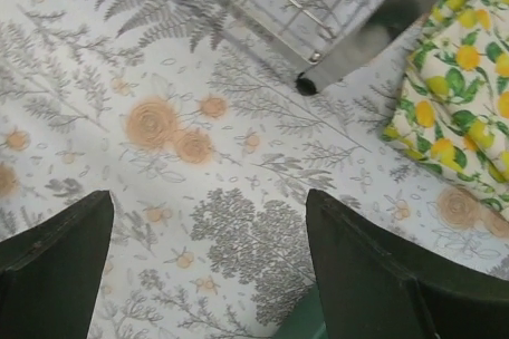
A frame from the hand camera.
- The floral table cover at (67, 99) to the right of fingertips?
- No
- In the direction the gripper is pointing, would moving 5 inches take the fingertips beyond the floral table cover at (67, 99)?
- No
